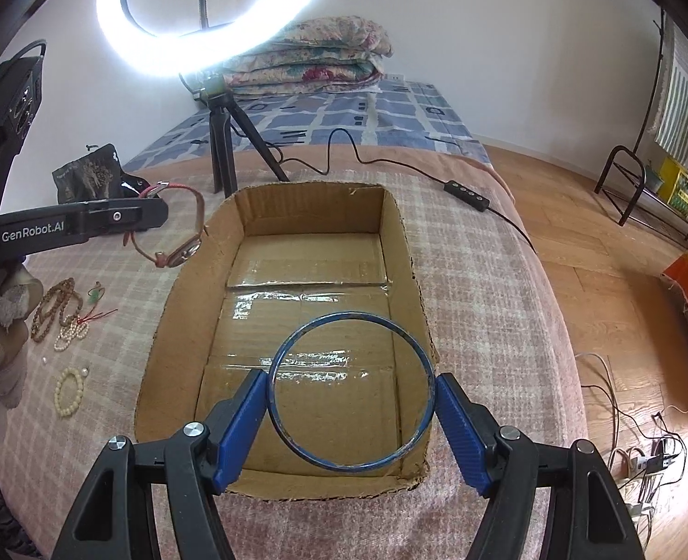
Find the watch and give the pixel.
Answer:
[180, 250]

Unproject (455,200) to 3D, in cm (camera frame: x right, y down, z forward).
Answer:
(15.6, -11.2, 36.8)

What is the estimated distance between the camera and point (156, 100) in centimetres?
69.7

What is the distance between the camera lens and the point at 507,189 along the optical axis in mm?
433

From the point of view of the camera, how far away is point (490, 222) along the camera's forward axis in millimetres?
336

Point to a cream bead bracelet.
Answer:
[69, 391]

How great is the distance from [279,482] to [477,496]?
13.9cm

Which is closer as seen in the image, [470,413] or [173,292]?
[470,413]

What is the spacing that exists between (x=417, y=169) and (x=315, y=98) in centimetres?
65.7

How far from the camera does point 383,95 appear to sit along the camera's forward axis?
88.8 cm

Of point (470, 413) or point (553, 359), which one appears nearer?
point (470, 413)

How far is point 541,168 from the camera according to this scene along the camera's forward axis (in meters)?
1.258

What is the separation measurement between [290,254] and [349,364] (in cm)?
13.5

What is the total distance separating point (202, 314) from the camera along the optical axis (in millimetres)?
218

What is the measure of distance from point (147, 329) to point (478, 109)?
1709 millimetres

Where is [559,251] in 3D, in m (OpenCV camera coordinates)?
(0.766, -0.115, 0.798)

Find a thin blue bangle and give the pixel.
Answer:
(352, 318)

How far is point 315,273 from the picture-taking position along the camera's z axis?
0.273 m

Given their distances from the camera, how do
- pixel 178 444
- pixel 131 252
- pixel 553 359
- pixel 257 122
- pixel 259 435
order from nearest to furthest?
pixel 178 444 < pixel 259 435 < pixel 553 359 < pixel 131 252 < pixel 257 122

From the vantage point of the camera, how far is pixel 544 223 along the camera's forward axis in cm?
90.3
